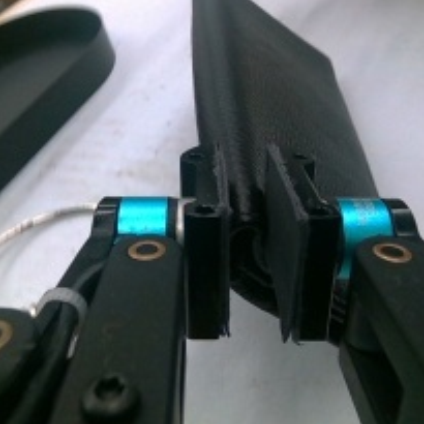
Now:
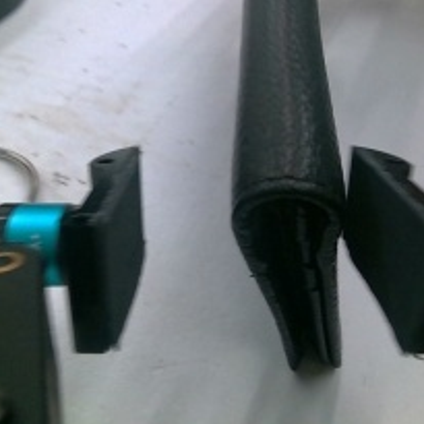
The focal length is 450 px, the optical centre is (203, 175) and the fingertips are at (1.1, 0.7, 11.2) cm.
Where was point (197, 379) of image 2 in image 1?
[287, 396]
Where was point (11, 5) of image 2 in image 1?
[103, 75]
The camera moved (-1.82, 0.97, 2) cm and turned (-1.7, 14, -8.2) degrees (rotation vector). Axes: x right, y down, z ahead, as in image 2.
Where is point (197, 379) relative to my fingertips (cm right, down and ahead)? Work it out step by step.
Match in image 1: (287, 396)
Lens distortion: small
Without the rotation = (287, 396) rotated by (1.7, -14, 8.2) degrees = (145, 380)
Parallax in x = 145 - 197 = -52 px
Pixels from centre = 145 - 203 = -58 px
Depth = (focal length · move right - pixels from centre · move ahead) / parallax = (450 · (-1.82) - (-58) · 2) / (-52) = (-819 - (-116)) / (-52) = -703 / (-52) = 13.5 cm
Right of the camera = (x - centre x) · depth / focal length = (197 - 203) · 13.5 / 450 = -0.2 cm
Down from the camera = (y - centre y) · depth / focal length = (379 - 175) · 13.5 / 450 = 6.1 cm
From the fingertips = (right, down, depth) - fingertips = (-0.2, 6.1, 13.5) - (1.1, 0.7, 11.2) = (-1.3, 5.4, 2.3) cm
Would the fingertips close on that exact spot? no
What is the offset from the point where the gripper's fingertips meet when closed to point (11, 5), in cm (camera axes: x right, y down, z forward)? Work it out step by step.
Match in image 1: (103, 75)
Lens distortion: small, but the point shifts too little to triangulate reliably
Estimated depth ≈ 29.0 cm
Right of the camera ≈ -12.5 cm
Down from the camera ≈ -11.1 cm
From the fingertips = (right, down, depth) - fingertips = (-12.5, -11.1, 29.0) - (1.1, 0.7, 11.2) = (-13.6, -11.8, 17.8) cm
Would the fingertips close on that exact spot? no
